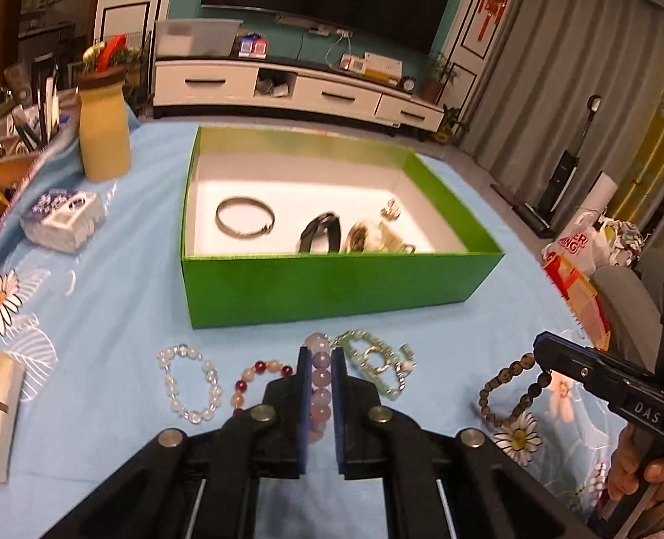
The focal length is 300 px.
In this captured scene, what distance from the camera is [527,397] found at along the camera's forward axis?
0.169 meters

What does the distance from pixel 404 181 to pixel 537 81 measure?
247.1 cm

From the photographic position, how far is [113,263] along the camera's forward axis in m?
0.210

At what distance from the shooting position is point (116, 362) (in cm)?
15.9

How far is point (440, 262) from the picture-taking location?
227 mm

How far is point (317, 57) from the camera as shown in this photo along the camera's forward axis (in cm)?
172.0

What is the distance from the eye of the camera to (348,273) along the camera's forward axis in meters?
0.201

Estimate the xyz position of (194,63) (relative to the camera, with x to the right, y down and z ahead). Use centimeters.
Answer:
(-74.0, -115.1, 123.3)

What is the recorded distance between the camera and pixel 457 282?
264 millimetres

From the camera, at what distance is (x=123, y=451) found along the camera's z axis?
122mm

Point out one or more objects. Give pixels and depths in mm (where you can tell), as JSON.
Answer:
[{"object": "beige vase", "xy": [104, 127], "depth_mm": 243}, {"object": "clear bead bracelet", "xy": [188, 385]}, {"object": "green box", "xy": [329, 288], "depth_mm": 208}, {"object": "TV cabinet", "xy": [295, 91], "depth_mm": 1605}, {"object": "dark band", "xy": [316, 229]}, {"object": "brown bead bracelet", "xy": [512, 392]}]

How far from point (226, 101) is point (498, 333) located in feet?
5.915

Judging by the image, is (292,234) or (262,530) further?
(292,234)

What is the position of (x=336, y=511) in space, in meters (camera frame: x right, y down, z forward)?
(0.005, 0.147, 0.138)

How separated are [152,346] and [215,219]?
0.487 feet

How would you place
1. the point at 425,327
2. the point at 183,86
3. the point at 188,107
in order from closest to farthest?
the point at 425,327 → the point at 183,86 → the point at 188,107

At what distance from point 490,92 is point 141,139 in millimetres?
2850

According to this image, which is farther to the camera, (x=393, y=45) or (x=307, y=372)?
(x=393, y=45)
